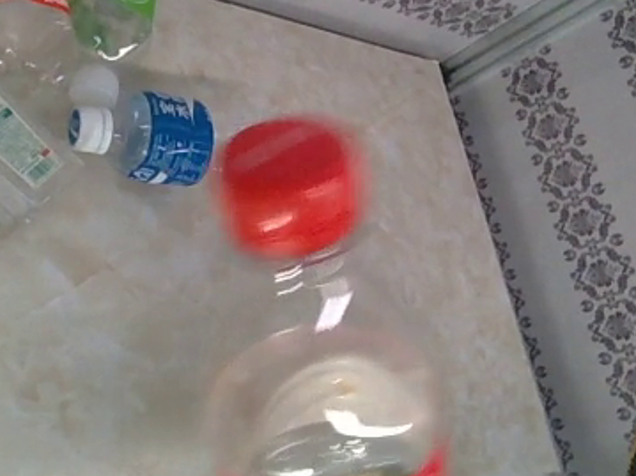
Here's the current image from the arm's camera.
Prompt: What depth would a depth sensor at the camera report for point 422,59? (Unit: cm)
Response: 82.8 centimeters.

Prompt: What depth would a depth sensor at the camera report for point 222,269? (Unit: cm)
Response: 52.3 centimeters.

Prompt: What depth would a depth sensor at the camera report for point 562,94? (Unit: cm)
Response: 81.7 centimeters.

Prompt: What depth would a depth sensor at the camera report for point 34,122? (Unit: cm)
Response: 38.9 centimeters.

